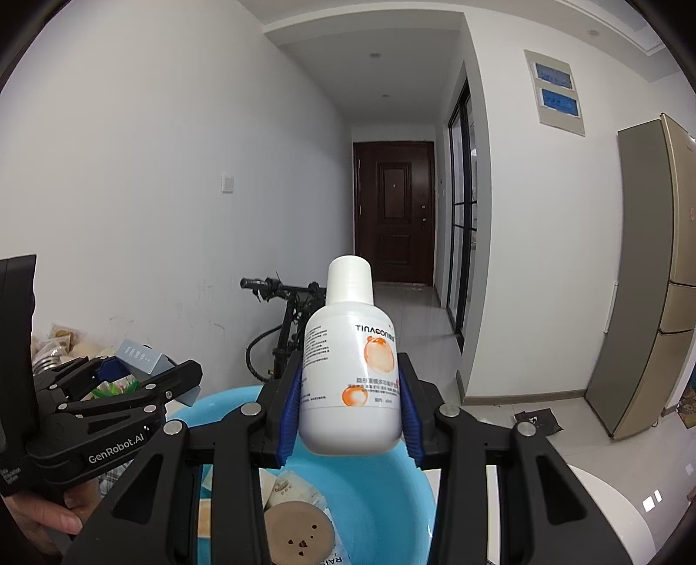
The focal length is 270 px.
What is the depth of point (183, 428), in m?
0.062
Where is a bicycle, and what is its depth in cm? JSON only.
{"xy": [308, 299], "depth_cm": 110.1}
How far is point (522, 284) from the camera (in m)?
1.184
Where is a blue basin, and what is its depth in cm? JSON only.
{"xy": [380, 501], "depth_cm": 20.7}
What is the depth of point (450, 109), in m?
2.100
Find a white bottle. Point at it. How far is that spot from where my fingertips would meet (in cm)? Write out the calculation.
Where the fingertips would meet: at (348, 364), depth ≈ 12.9 cm
White bottle: at (349, 397), depth ≈ 8.3 cm
Ahead = object depth - fingertip depth = 8.3 - 12.9 = -4.6 cm
Right of the fingertips ≈ 0.0 cm
Down from the fingertips ≈ -0.1 cm
Total distance = sqrt(ahead^2 + right^2 + down^2) = sqrt((-4.6)^2 + 0.0^2 + (-0.1)^2) = 4.6 cm
